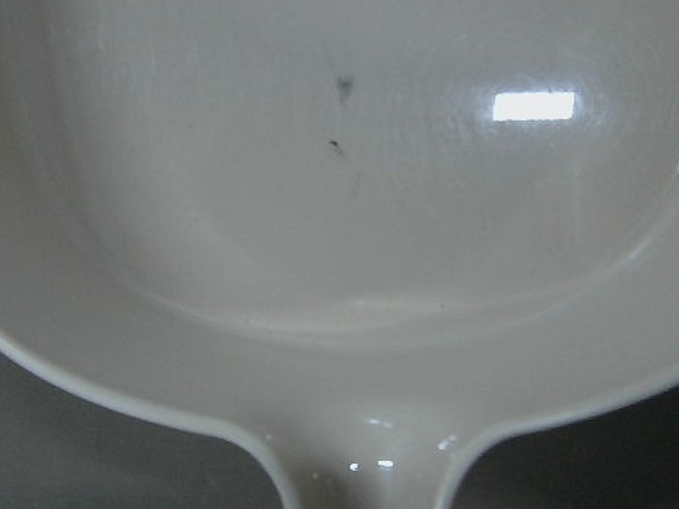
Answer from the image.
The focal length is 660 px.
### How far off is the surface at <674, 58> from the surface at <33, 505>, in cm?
27 cm.

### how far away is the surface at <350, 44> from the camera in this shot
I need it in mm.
200 mm.

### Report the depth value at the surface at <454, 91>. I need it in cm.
20 cm.

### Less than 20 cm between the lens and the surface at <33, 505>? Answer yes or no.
No.

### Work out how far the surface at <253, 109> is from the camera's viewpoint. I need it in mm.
202 mm.

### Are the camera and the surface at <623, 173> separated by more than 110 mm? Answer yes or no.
Yes.

